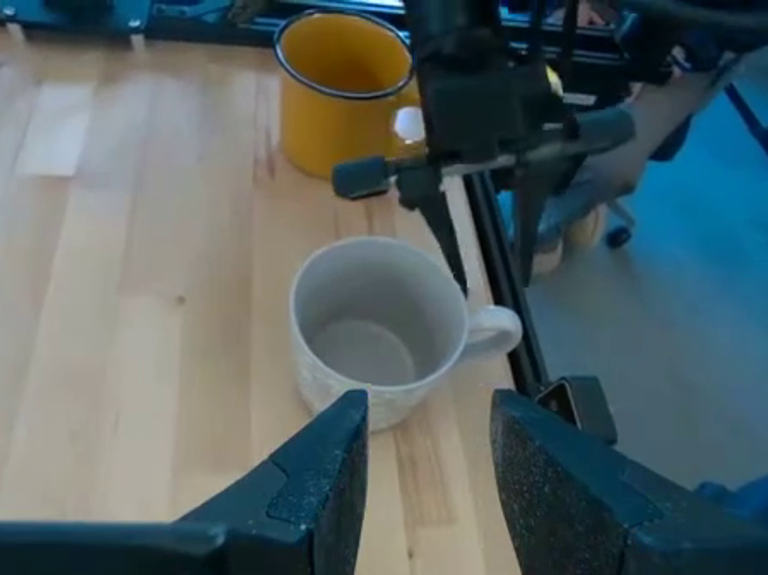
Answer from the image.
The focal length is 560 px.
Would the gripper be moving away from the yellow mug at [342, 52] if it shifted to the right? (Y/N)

Y

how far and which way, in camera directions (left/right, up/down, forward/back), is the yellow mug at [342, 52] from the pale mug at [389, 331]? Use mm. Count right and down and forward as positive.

(-38, -237, 73)

